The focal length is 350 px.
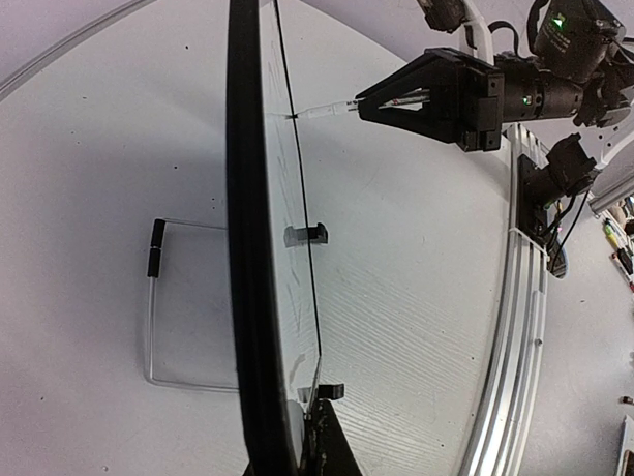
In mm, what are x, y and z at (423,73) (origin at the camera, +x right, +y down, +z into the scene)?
(81, -123, 238)

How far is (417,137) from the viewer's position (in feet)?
1.698

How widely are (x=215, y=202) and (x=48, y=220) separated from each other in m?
0.176

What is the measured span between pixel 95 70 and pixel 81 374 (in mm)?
370

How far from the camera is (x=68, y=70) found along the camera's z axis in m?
0.347

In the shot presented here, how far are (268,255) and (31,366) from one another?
0.311 metres

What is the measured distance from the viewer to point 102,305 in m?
0.267

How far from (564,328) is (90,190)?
67.3 cm

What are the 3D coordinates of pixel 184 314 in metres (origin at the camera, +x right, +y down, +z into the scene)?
(-0.117, 0.068, 0.293)

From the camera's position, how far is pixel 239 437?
0.264m

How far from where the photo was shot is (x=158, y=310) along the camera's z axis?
0.285m

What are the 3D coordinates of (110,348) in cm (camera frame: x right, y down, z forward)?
(-17.6, 9.5, 25.5)

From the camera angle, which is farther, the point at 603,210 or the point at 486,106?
the point at 603,210

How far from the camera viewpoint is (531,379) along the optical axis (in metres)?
0.388

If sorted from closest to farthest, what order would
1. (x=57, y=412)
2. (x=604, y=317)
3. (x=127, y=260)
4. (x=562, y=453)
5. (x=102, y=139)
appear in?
1. (x=57, y=412)
2. (x=127, y=260)
3. (x=102, y=139)
4. (x=562, y=453)
5. (x=604, y=317)

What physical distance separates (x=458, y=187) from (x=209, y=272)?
0.382 metres

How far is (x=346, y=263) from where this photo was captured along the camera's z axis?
0.375m

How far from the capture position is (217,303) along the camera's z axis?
1.012 ft

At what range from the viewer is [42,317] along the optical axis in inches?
9.44

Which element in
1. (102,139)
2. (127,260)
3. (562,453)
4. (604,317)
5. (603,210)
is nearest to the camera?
(127,260)

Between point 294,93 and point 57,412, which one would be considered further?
point 294,93

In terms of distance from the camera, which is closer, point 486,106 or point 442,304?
point 486,106

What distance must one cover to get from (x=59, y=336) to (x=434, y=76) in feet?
1.224
